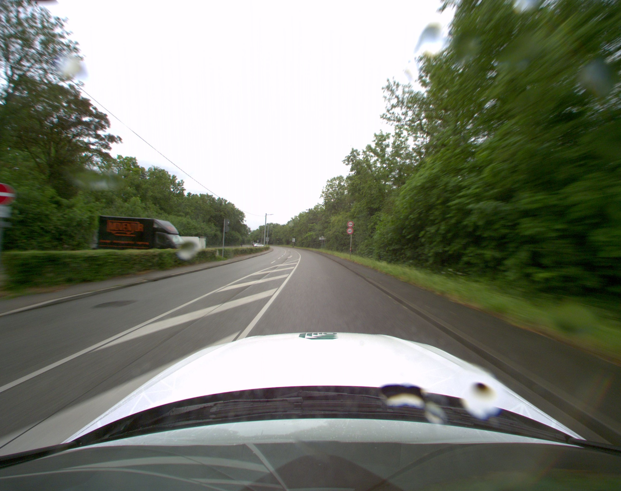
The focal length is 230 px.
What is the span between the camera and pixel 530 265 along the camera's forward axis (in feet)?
22.8

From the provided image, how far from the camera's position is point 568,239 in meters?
4.97

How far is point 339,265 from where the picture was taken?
17.0 m

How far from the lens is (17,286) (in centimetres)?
648

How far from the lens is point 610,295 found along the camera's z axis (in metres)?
5.14

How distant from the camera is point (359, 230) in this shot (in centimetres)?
2553

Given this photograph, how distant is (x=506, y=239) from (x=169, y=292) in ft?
35.0

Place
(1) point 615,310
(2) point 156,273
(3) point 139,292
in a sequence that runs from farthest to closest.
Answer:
(2) point 156,273, (3) point 139,292, (1) point 615,310

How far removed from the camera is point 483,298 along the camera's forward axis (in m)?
5.18

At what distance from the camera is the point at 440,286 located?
673cm

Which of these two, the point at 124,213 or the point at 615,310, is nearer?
the point at 615,310

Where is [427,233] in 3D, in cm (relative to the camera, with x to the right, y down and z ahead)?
(501, -47, 1034)

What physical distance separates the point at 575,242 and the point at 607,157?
5.72ft

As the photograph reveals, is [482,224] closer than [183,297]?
No

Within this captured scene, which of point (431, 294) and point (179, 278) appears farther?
point (179, 278)

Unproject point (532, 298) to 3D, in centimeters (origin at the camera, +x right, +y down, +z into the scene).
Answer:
(566, 140, 604)

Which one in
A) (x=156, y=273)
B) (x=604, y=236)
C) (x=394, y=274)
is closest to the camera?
(x=604, y=236)

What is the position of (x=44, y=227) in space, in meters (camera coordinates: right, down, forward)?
(-20.70, -1.22, 17.78)

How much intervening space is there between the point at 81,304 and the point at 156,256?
6536mm

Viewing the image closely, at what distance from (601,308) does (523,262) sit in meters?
2.18

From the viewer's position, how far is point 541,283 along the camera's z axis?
5.91 metres

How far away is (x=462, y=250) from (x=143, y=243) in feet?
63.0

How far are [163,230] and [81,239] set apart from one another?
11.0 meters
